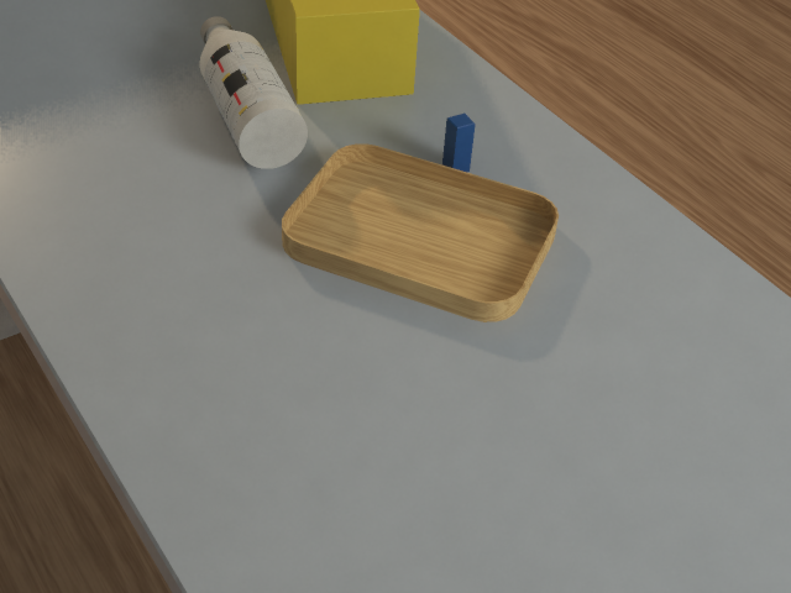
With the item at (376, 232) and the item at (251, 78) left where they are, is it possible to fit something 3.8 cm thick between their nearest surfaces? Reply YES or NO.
NO
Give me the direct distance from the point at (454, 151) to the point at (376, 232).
roughly 10.6 cm
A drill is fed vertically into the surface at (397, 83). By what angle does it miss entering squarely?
roughly 90 degrees
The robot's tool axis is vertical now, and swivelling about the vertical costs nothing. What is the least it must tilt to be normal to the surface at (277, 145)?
roughly 90 degrees
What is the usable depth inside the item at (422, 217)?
roughly 1.8 cm
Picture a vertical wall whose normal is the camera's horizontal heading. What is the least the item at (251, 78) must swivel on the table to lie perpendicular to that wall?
roughly 25 degrees
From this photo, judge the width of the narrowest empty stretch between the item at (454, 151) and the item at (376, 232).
roughly 1.3 cm
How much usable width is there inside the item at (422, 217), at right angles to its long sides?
roughly 14.1 cm
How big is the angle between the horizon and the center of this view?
roughly 43 degrees
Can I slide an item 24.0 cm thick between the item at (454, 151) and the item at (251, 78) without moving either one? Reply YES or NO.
NO
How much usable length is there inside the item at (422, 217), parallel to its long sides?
roughly 19.6 cm
